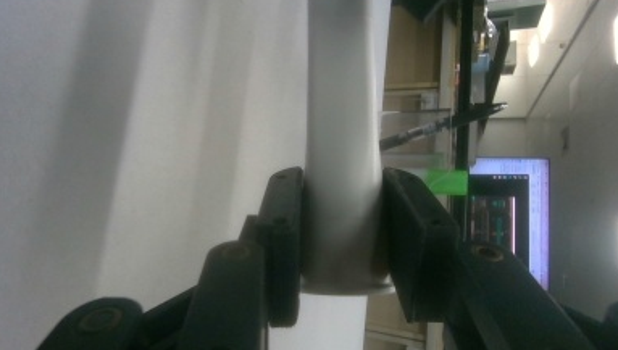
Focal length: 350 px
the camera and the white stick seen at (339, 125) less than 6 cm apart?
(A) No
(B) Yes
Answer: (A) No
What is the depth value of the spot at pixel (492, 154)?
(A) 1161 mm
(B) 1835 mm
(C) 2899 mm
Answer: (C) 2899 mm
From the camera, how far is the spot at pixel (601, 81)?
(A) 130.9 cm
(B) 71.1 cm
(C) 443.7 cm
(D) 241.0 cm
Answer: (D) 241.0 cm
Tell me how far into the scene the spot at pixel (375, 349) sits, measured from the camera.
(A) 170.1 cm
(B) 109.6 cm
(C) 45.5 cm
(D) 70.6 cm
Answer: (A) 170.1 cm
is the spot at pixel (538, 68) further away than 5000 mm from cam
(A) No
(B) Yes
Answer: (A) No
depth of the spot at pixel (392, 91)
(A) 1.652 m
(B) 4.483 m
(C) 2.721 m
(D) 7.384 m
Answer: (A) 1.652 m
